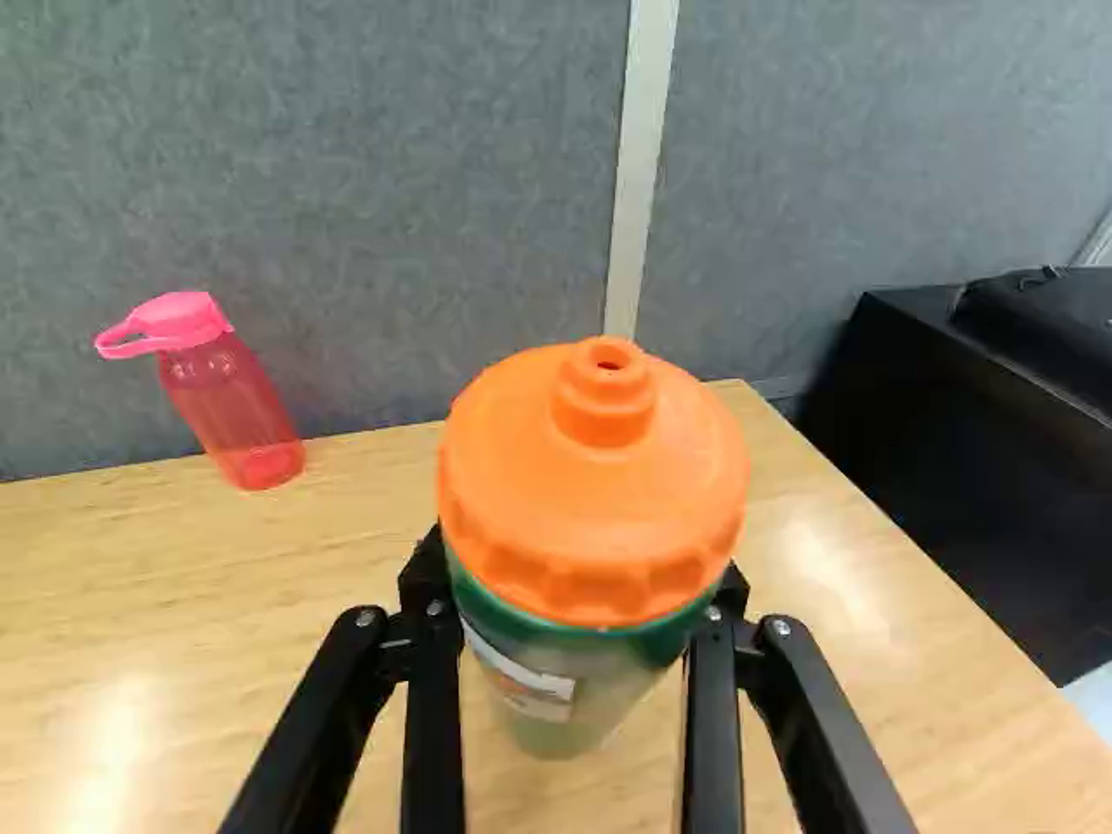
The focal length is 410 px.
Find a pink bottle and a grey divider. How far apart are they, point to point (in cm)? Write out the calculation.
Pink bottle: pixel (214, 377), depth ~ 31.6 cm
Grey divider: pixel (379, 178), depth ~ 34.5 cm
Difference across the image ~ 20.7 cm
Depth difference = 34.5 - 31.6 = 2.9 cm
Straight-line distance = sqrt(difference across the image**2 + depth difference**2) = sqrt(20.7**2 + 2.9**2) = 20.9 cm
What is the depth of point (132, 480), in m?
0.389
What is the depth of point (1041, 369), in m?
0.417
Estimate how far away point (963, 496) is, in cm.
48.5
